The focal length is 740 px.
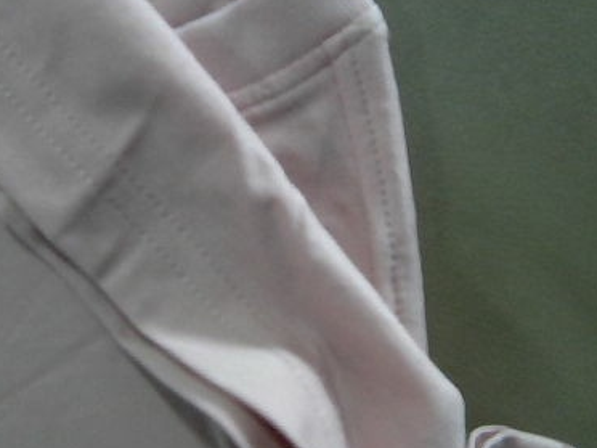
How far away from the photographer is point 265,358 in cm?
14.3

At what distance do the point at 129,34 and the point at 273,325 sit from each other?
63 mm

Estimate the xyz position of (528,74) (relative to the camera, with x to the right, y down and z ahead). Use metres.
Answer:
(0.048, -0.031, 0.153)

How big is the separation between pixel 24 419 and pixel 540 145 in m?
0.12

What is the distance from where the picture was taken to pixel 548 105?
6.01 inches

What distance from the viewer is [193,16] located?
151 millimetres

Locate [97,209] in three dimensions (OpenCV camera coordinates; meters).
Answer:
(-0.039, -0.003, 0.146)

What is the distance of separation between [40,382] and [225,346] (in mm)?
38

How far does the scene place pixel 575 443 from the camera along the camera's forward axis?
5.96 inches

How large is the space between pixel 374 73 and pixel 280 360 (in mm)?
60

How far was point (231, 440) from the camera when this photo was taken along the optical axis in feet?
0.47

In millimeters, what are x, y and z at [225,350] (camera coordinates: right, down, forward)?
(-14, 24, 144)

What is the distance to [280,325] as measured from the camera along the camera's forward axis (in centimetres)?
14.4

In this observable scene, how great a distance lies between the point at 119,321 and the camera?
14.7cm

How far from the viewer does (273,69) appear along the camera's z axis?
0.15m

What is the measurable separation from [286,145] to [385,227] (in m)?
0.03

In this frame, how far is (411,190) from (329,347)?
36 millimetres

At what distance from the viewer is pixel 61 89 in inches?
5.71
